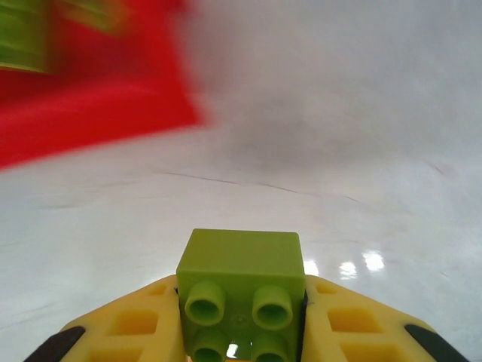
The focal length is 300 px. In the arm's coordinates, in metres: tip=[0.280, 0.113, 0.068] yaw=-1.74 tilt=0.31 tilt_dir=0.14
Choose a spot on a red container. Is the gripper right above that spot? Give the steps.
Red container: pixel (83, 105)
Going straight down, the gripper lands at: (242, 293)
Gap right in the picture ≈ -0.057 m
Gap up in the picture ≈ 0.059 m
Picture right, in the arm's axes = (cos(yaw), sin(yaw)) = (cos(-1.74), sin(-1.74)) = (-0.168, -0.986)
Picture up, in the arm's axes = (-sin(yaw), cos(yaw)) = (0.986, -0.168)
Move = gap right · picture right + gap up · picture up = -0.057 · (-0.168, -0.986) + 0.059 · (0.986, -0.168) = (0.068, 0.046) m
Target = tip + move = (0.280, 0.113) + (0.068, 0.046) = (0.348, 0.159) m
Length of the move = √(0.068² + 0.046²) = 0.082 m
Lined up (within 0.02 m)? 0.082 ≥ 0.02, so no
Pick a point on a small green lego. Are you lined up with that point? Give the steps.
Small green lego: pixel (241, 283)
Going straight down, the gripper lands at: (242, 293)
Gap right in the picture ≈ 0.002 m
Gap up in the picture ≈ 0.014 m
Picture right, in the arm's axes = (cos(yaw), sin(yaw)) = (cos(-1.74), sin(-1.74)) = (-0.168, -0.986)
Picture up, in the arm's axes = (-sin(yaw), cos(yaw)) = (0.986, -0.168)
Move = gap right · picture right + gap up · picture up = 0.002 · (-0.168, -0.986) + 0.014 · (0.986, -0.168) = (0.013, -0.004) m
Target = tip + move = (0.280, 0.113) + (0.013, -0.004) = (0.293, 0.109) m
Length of the move = √(0.013² + (-0.004)²) = 0.014 m
Lined up (within 0.02 m)? 0.014 < 0.02, so yes
